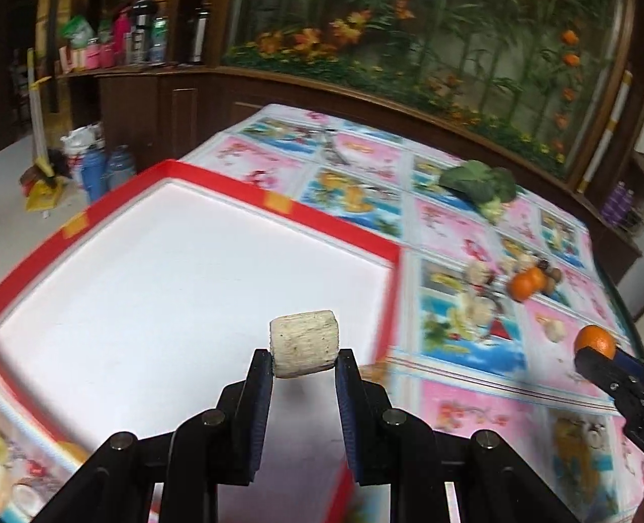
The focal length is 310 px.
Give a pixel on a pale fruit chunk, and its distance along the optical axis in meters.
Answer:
[305, 343], 0.118 meters

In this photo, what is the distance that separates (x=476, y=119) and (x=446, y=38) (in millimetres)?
360

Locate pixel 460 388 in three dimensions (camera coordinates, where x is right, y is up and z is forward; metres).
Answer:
(0.104, -0.092, 0.201)

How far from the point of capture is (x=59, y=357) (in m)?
0.13

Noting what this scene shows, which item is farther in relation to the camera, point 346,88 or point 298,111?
point 346,88

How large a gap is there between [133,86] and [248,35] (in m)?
0.55

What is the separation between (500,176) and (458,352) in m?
0.34

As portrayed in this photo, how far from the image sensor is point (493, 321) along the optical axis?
0.26 m

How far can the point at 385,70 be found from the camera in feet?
3.54

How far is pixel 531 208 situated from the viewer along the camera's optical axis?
0.49 metres

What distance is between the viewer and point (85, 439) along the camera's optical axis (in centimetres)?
10.8

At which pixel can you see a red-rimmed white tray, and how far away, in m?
[186, 178], 0.289 m

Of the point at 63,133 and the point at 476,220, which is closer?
the point at 476,220

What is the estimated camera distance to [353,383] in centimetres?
9.3

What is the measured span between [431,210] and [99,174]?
4.799ft

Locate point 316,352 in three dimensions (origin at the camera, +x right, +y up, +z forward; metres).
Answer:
(-0.002, -0.036, 0.119)

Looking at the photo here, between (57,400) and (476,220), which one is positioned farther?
(476,220)

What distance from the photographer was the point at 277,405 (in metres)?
0.16

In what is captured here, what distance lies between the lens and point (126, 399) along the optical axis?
0.13 metres
